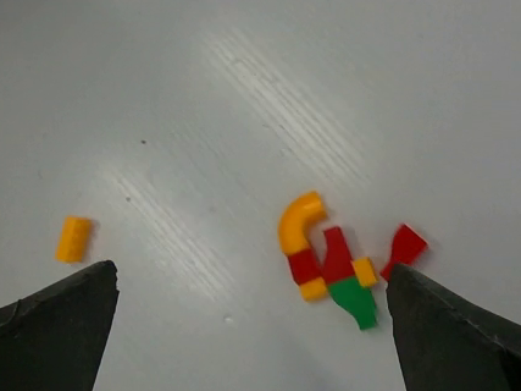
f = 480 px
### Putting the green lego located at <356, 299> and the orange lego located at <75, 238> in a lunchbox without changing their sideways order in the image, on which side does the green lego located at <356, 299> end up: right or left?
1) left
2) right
2) right

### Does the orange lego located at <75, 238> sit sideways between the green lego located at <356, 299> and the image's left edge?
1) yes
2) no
1) yes

